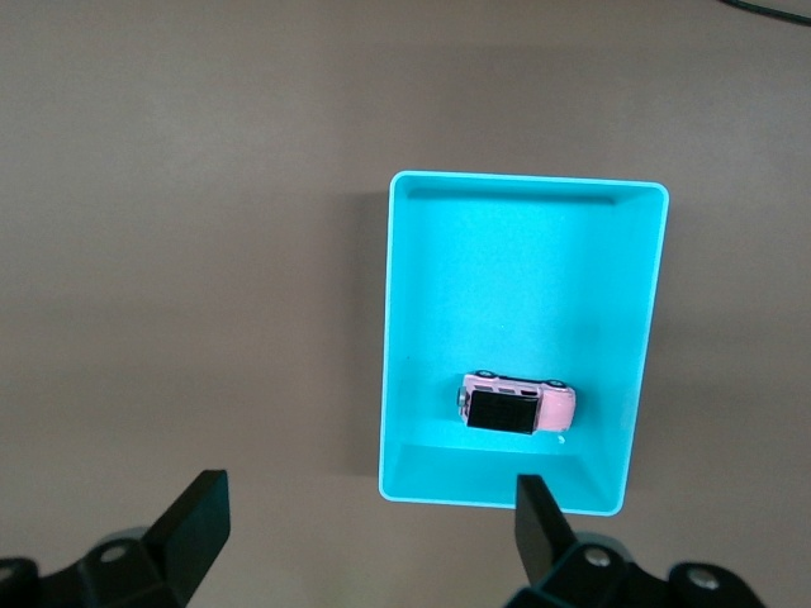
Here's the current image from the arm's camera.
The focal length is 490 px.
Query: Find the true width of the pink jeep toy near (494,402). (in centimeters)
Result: The pink jeep toy near (494,402) is approximately 5.6 centimeters in width.
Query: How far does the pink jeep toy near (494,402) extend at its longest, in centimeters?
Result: Judging from the image, the pink jeep toy near (494,402) is about 12.6 centimeters long.
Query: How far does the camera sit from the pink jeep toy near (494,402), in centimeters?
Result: The camera sees the pink jeep toy near (494,402) at a depth of 51.6 centimeters.
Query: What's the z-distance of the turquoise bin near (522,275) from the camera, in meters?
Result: The distance between the lens and the turquoise bin near (522,275) is 0.539 meters.
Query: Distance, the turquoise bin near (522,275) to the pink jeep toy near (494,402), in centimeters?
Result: A string stretched from the turquoise bin near (522,275) to the pink jeep toy near (494,402) would measure 14.1 centimeters.
